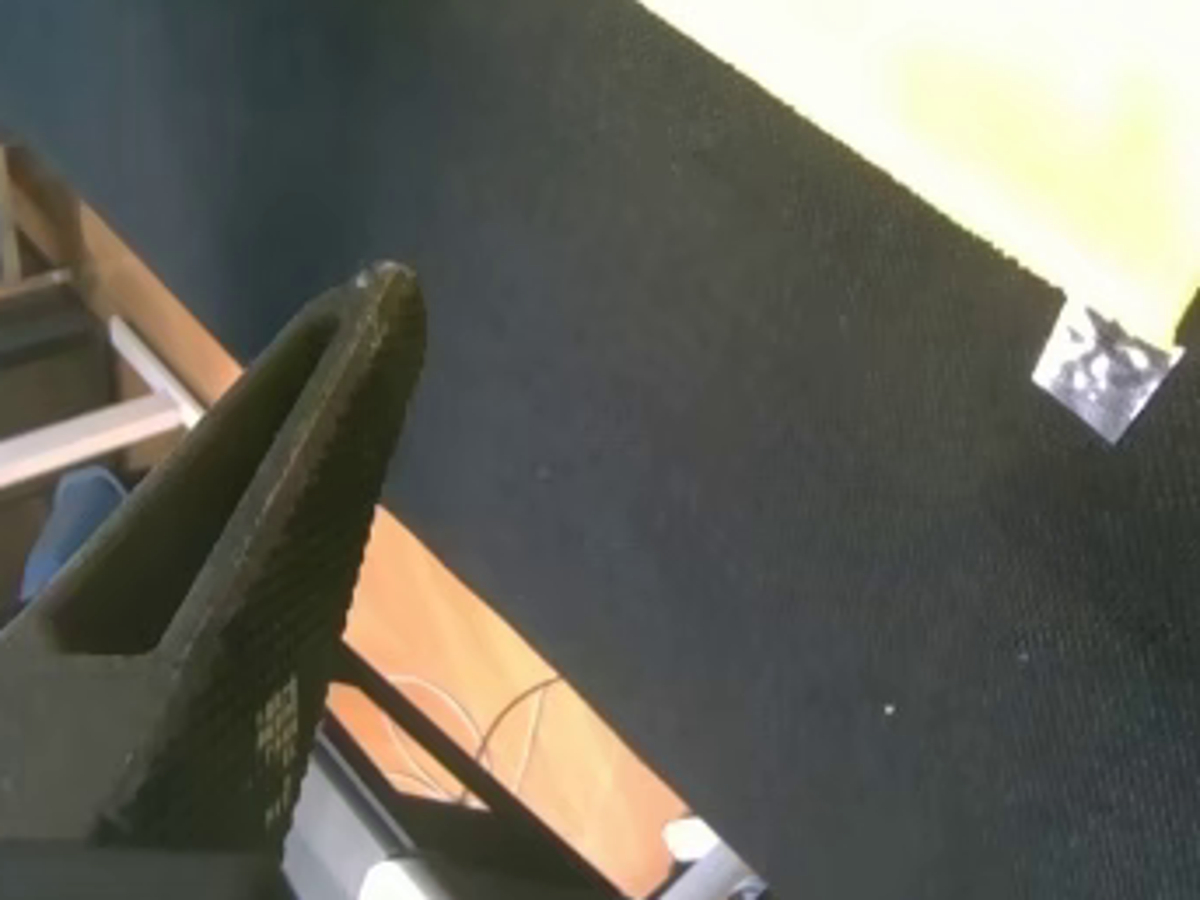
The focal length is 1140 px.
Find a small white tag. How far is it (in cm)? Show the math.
Position in the image: (1096, 372)
Opposite edges: (1049, 346), (1146, 400)
Span in the image = sqrt((1146 - 1049)**2 + (400 - 346)**2) = 111 px
Real span ~ 1.8 cm
Distance from the camera = focal length * real span / span in the image = 1140 * 1.8 / 111 = 18.5 cm
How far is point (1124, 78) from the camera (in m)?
0.161
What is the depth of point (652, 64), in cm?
22.4
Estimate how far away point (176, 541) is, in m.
0.091
